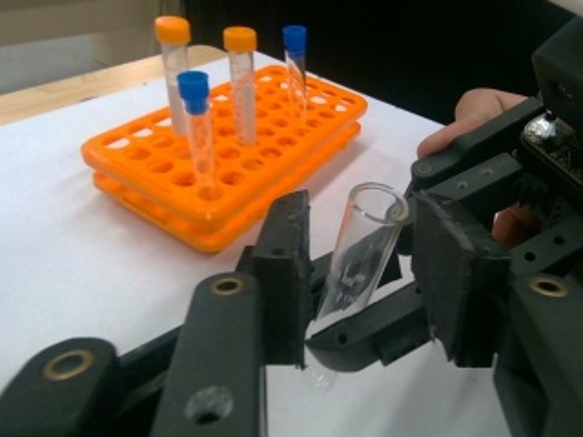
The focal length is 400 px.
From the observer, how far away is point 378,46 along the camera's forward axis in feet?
3.547

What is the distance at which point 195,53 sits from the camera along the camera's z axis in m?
0.618

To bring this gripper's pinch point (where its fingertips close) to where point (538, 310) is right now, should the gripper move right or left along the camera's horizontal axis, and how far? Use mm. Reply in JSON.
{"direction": "right", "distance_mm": 21}

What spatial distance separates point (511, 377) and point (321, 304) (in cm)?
6.5

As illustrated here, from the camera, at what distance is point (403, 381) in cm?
22.7

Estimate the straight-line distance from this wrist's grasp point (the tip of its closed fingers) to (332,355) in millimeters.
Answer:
39

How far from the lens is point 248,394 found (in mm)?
50

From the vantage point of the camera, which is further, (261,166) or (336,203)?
(336,203)

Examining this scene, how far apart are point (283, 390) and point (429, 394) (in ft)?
0.276

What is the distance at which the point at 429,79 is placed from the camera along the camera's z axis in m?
1.014

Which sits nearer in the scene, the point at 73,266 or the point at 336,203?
the point at 73,266

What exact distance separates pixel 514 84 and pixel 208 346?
1020 mm

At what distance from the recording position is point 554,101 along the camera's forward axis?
10.9 centimetres

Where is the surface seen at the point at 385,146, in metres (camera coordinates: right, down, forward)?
(0.103, -0.079, 0.428)

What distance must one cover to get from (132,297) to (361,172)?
0.764 ft

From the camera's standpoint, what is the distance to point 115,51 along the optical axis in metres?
1.943

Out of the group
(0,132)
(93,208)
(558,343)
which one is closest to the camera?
(558,343)

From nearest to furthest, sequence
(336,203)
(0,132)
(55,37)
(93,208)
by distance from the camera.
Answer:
(93,208) → (336,203) → (0,132) → (55,37)

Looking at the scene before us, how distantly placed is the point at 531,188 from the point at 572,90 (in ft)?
0.141

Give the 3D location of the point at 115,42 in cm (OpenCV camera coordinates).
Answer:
(-81.3, -81.9, 189.9)

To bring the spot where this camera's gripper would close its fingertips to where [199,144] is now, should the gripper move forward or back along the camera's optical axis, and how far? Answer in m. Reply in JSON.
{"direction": "forward", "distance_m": 0.122}

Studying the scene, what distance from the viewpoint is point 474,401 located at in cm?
22.1

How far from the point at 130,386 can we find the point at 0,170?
343 mm

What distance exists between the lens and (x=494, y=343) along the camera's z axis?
7.5cm

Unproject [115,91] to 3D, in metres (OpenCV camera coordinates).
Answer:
(-0.214, -0.156, 0.501)

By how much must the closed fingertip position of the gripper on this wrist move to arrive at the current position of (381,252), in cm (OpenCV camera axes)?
(0.8, 0.8, 0.2)

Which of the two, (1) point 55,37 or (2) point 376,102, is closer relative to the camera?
(2) point 376,102
